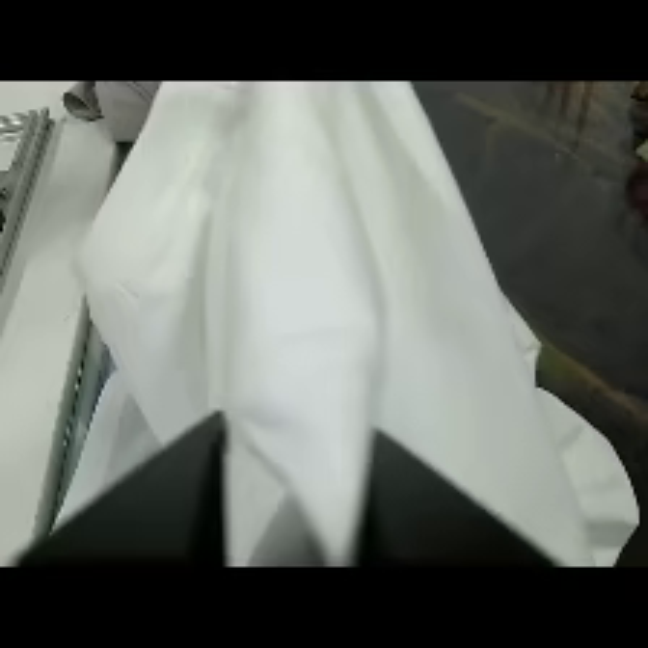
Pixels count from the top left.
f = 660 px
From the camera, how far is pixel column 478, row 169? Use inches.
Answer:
24.2 inches
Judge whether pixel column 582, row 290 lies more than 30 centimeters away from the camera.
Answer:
yes
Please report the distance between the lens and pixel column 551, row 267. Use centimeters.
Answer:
52.1 centimeters
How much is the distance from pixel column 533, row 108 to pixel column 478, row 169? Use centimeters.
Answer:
11.4 centimeters
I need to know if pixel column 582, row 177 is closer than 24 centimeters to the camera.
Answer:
no
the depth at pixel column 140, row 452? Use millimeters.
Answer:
451 millimeters
